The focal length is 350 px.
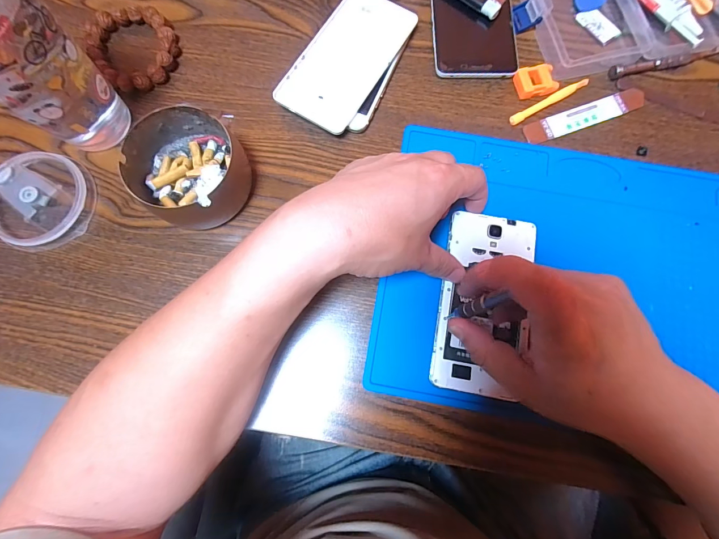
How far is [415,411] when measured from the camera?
0.897ft

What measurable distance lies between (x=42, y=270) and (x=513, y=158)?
0.41 m

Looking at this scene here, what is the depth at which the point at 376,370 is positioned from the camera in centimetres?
27.7

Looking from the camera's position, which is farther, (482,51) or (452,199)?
(482,51)

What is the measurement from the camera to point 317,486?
0.45 meters

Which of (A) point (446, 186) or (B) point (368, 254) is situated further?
(A) point (446, 186)

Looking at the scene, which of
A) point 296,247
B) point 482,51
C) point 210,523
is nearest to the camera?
point 296,247

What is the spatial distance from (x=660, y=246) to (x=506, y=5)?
0.26 metres

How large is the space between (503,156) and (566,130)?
66 mm

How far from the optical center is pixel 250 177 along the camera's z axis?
0.30 metres

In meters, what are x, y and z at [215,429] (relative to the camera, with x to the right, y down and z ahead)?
(-0.089, 0.099, 0.222)

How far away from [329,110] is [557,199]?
215 mm

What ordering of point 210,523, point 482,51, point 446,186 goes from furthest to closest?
point 210,523 > point 482,51 > point 446,186

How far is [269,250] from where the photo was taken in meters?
0.20

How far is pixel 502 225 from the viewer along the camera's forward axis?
0.29 meters

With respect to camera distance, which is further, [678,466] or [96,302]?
[96,302]

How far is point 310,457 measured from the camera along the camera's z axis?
464mm

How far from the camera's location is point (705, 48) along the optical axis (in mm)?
338

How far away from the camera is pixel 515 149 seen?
0.31 m

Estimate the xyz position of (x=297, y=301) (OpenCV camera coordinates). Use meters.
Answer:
(-0.037, 0.019, 0.210)

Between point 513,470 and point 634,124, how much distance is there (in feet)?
1.04

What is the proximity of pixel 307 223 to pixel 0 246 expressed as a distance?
29.1 cm

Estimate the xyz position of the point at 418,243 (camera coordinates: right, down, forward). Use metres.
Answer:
(0.037, -0.017, 0.225)
